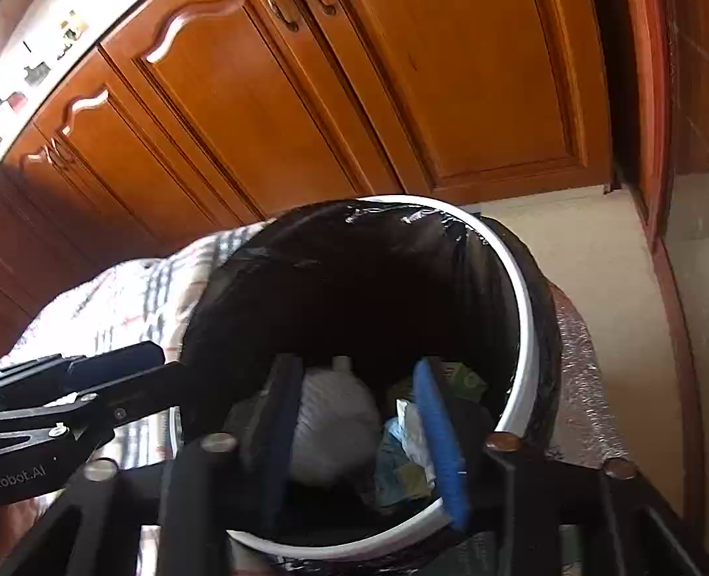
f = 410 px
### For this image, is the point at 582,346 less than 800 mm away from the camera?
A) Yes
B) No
A

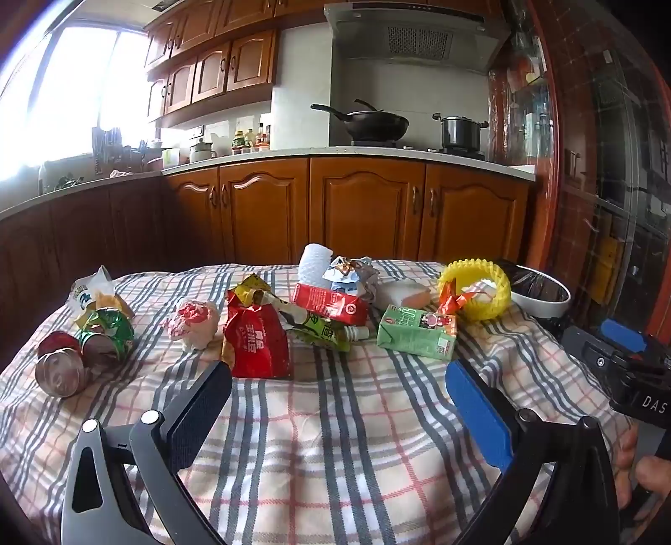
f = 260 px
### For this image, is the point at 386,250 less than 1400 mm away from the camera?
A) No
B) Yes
B

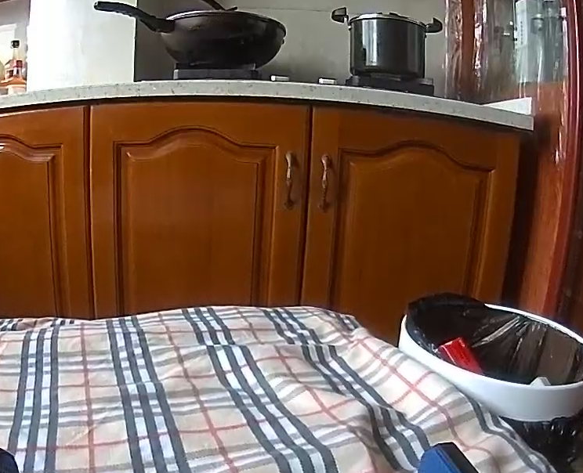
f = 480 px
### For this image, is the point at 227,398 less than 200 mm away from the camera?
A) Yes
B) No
B

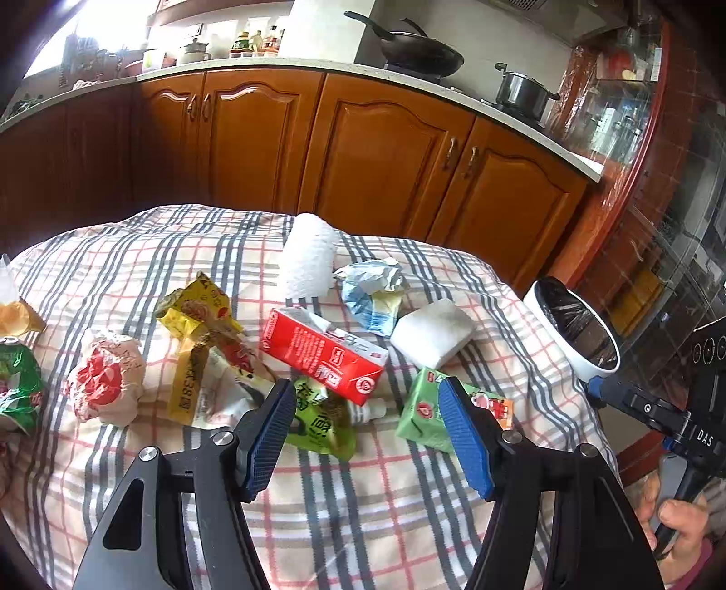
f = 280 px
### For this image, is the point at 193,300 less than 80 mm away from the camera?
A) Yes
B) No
B

